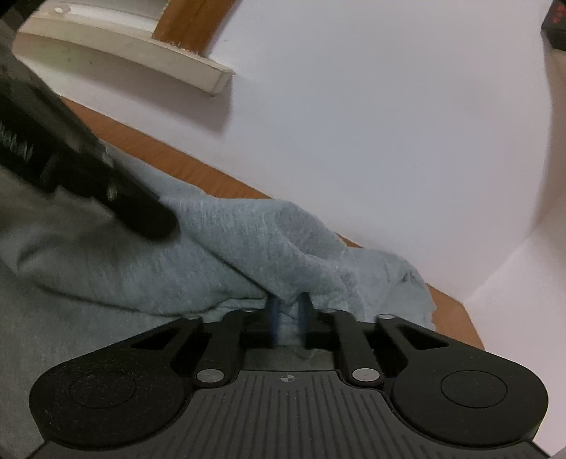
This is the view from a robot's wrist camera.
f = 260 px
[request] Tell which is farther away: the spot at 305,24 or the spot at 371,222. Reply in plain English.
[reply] I think the spot at 371,222.
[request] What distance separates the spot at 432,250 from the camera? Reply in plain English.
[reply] That's 40.5 cm.
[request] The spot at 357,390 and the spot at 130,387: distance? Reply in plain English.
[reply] The distance is about 5.3 cm.
